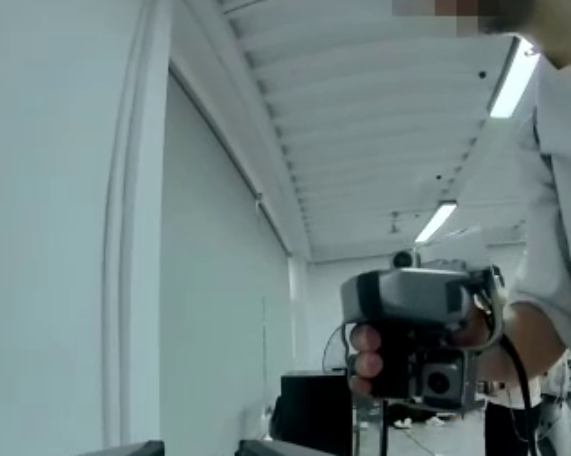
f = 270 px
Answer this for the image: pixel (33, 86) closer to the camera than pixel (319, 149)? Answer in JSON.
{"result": true}
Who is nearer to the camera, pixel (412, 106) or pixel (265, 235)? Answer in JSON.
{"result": "pixel (412, 106)"}
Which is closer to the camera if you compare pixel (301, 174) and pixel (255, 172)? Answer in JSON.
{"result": "pixel (255, 172)"}
